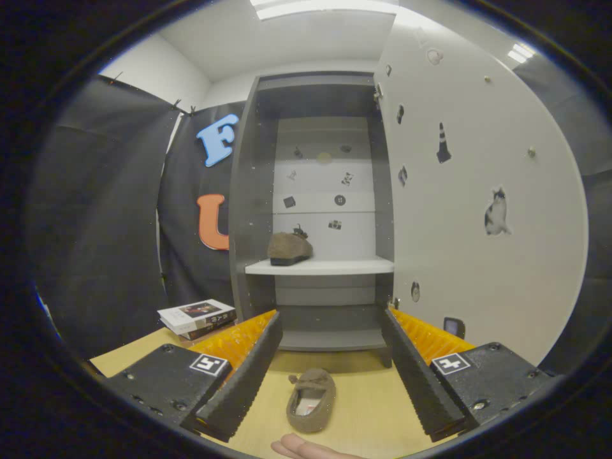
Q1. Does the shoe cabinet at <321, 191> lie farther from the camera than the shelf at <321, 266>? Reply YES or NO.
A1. YES

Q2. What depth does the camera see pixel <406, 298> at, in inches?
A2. roughly 13.1 inches

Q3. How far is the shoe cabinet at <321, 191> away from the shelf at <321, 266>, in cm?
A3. roughly 34.7 centimeters

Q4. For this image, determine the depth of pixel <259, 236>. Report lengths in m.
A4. roughly 0.579 meters

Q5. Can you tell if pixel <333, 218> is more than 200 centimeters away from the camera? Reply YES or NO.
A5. NO

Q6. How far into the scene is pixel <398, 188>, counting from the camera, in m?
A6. roughly 0.382 meters

